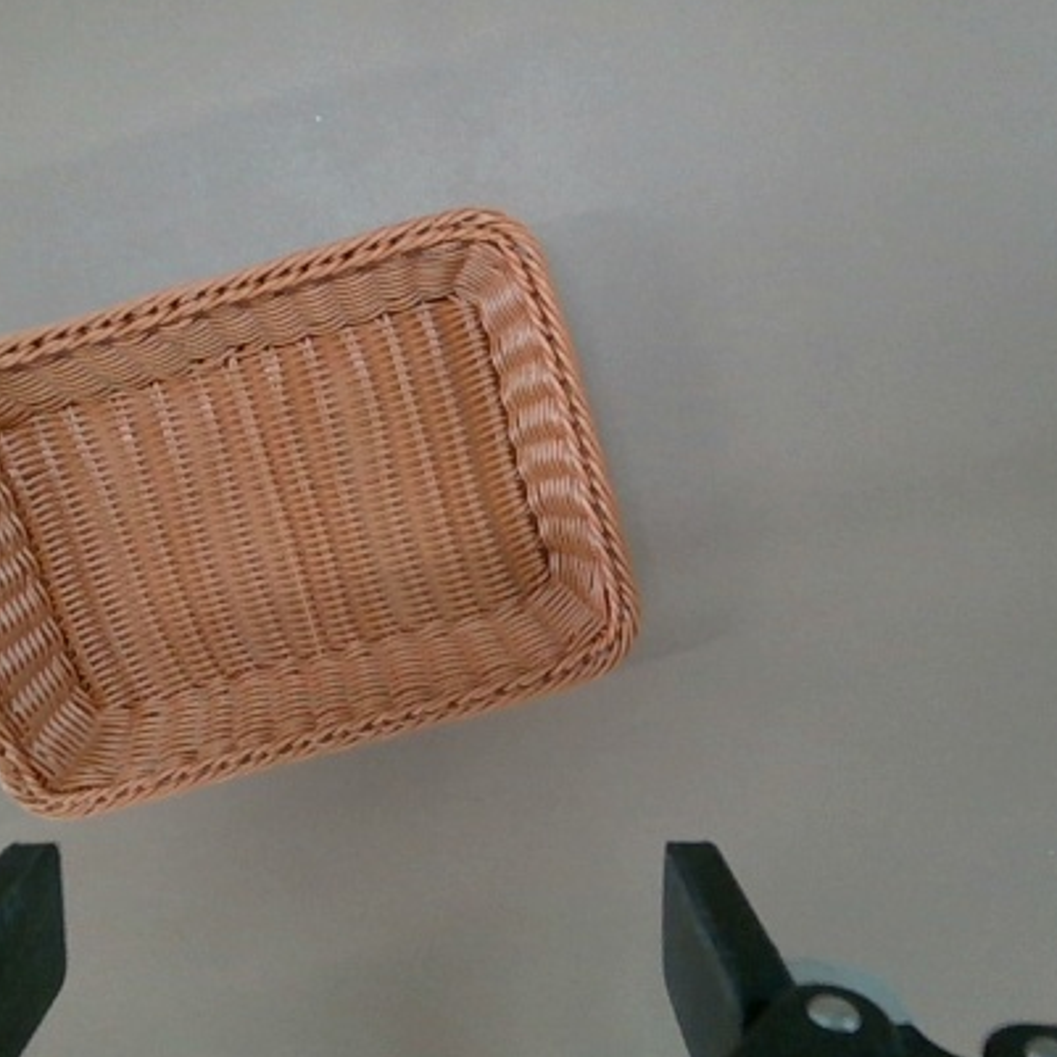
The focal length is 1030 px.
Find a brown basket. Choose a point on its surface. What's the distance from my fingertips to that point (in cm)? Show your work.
Where the fingertips would meet: at (365, 866), depth: about 16.4 cm
Brown basket: at (283, 510), depth: about 56.1 cm
Ahead = object depth - fingertip depth = 56.1 - 16.4 = 39.7 cm
Right of the fingertips: about -7.0 cm
Down from the fingertips: about -4.6 cm
Distance = sqrt(ahead^2 + right^2 + down^2) = sqrt(39.7^2 + (-7.0)^2 + (-4.6)^2) = 40.6 cm
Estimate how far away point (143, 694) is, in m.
0.574
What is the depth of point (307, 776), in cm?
58.5
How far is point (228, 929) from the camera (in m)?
0.597
